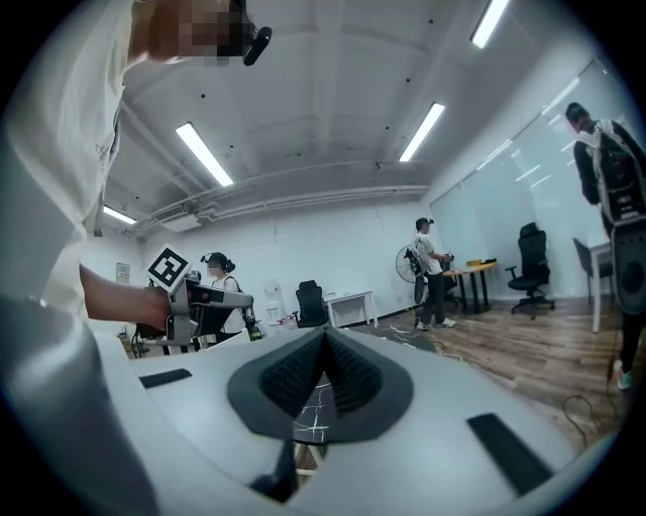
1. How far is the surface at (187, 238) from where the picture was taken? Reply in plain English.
Seen from the camera, the surface at (187, 238) lies at a depth of 3.17 m.
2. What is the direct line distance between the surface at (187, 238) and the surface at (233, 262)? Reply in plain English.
The distance from the surface at (187, 238) to the surface at (233, 262) is 1.67 m.
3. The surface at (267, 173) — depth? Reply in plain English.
From the lens, the surface at (267, 173) is about 2.32 m away.
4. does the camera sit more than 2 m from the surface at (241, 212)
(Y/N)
Y
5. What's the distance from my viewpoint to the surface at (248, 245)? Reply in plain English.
The camera is separated from the surface at (248, 245) by 3.18 m.
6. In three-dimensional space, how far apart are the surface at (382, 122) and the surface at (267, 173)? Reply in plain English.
The vector from the surface at (382, 122) to the surface at (267, 173) has a length of 2.43 m.
